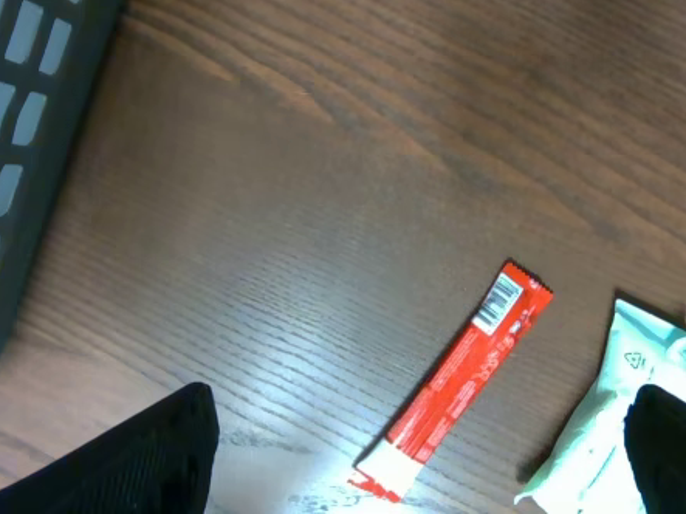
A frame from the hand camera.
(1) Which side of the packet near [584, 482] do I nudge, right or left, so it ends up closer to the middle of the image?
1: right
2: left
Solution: 1: right
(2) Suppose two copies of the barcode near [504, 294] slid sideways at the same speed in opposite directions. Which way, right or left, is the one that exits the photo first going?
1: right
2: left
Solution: 1: right
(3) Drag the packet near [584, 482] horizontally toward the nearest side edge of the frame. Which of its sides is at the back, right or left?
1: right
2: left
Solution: 2: left
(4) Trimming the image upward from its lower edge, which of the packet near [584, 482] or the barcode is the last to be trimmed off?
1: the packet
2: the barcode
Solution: 2: the barcode
